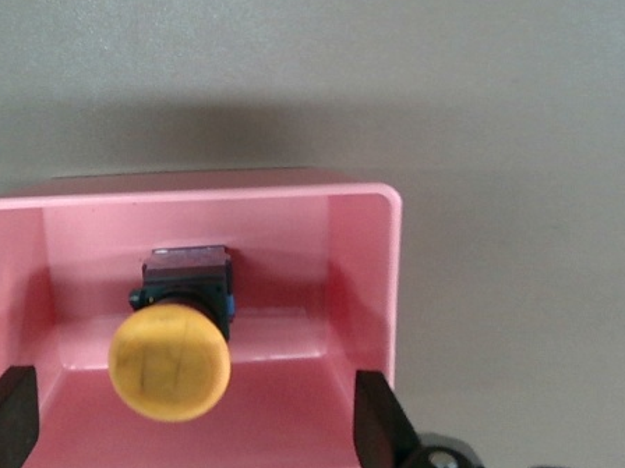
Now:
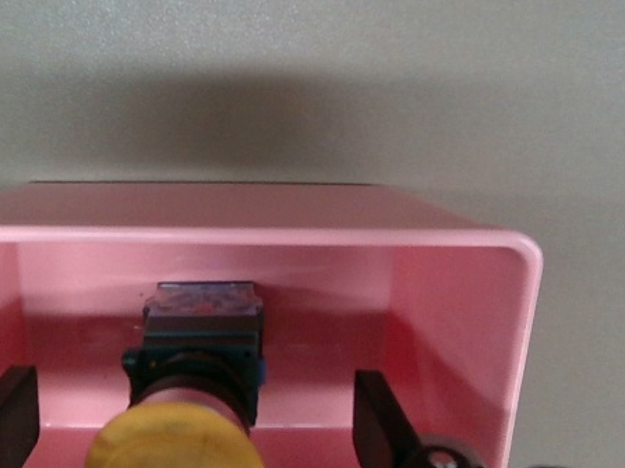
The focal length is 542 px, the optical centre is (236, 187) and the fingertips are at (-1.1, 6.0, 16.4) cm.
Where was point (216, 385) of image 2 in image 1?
[195, 303]
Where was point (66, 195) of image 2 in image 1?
[81, 181]
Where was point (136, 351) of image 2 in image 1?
[138, 291]
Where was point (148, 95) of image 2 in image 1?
[138, 109]
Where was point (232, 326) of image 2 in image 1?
[207, 270]
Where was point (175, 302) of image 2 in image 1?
[165, 260]
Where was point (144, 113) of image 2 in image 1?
[136, 123]
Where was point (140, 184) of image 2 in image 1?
[135, 175]
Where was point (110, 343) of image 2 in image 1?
[117, 303]
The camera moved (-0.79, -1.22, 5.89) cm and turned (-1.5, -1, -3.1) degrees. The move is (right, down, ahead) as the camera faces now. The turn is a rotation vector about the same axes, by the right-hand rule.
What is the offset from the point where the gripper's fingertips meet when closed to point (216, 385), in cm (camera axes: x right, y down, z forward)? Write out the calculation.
Match in image 1: (195, 303)
Lens distortion: small
Corrected for the turn = (195, 303) rotated by (1.5, 1, 3.1) degrees = (199, 286)
Parallax in y = 286 − 385 = -99 px
Pixels from centre = 286 − 187 = 99 px
Depth = (focal length × move down − pixels from centre × move ahead) / parallax = (542 × (-1.22) − 99 × 5.89) / (-99) = (-661.24 − 583.11) / (-99) = -1244.35 / (-99) = 12.6 cm
Right of the camera = (x − centre x) × depth / focal length = (216 − 236) × 12.6 / 542 = -0.5 cm
Down from the camera = (y − centre y) × depth / focal length = (385 − 187) × 12.6 / 542 = 4.6 cm
Offset = (right, down, depth) − fingertips = (-0.5, 4.6, 12.6) − (-1.1, 6.0, 16.4) = (0.6, -1.4, -3.8) cm
Between the fingers? no
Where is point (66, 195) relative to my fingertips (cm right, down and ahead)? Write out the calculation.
Match in image 1: (81, 181)
Lens distortion: small
Corrected for the turn = (81, 181) rotated by (1.5, 1, 3.1) degrees = (92, 159)
Parallax in y = 159 − 195 = -36 px
Pixels from centre = 159 − 187 = -28 px
Depth = (focal length × move down − pixels from centre × move ahead) / parallax = (542 × (-1.22) − (-28) × 5.89) / (-36) = (-661.24 − (-164.92)) / (-36) = -496.32 / (-36) = 13.8 cm
Right of the camera = (x − centre x) × depth / focal length = (66 − 236) × 13.8 / 542 = -4.3 cm
Down from the camera = (y − centre y) × depth / focal length = (195 − 187) × 13.8 / 542 = 0.2 cm
Offset = (right, down, depth) − fingertips = (-4.3, 0.2, 13.8) − (-1.1, 6.0, 16.4) = (-3.2, -5.8, -2.6) cm
Between the fingers? no
